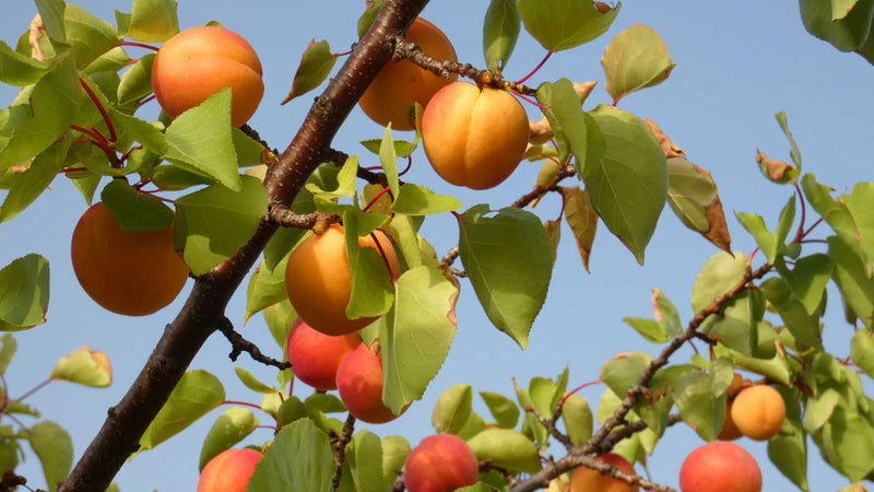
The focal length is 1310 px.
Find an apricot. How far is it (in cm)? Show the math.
Pixel: (126, 264)
Edge pixels: (73, 231), (176, 295)
Size in pixels = √((176 − 73)² + (295 − 231)²) = 121 px
Actual size ≈ 4.7 cm
Depth = focal length × actual size ÷ size in pixels = 1310 × 4.7 ÷ 121 = 50.9 cm
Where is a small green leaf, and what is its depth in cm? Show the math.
Pixel: (184, 407)
Edge pixels: (140, 448), (216, 377)
Size in pixels = √((216 − 140)² + (448 − 377)²) = 104 px
Actual size ≈ 5.4 cm
Depth = focal length × actual size ÷ size in pixels = 1310 × 5.4 ÷ 104 = 68.0 cm
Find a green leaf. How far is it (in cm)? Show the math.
Pixel: (627, 178)
Edge pixels: (619, 109), (640, 264)
Size in pixels = √((640 − 619)² + (264 − 109)²) = 156 px
Actual size ≈ 6.0 cm
Depth = focal length × actual size ÷ size in pixels = 1310 × 6.0 ÷ 156 = 50.4 cm
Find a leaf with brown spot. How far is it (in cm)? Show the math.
Pixel: (580, 220)
Edge pixels: (573, 186), (589, 271)
Size in pixels = √((589 − 573)² + (271 − 186)²) = 86 px
Actual size ≈ 4.3 cm
Depth = focal length × actual size ÷ size in pixels = 1310 × 4.3 ÷ 86 = 65.5 cm
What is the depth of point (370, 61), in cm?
53.2
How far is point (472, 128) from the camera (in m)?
0.49
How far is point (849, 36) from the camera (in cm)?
52.4
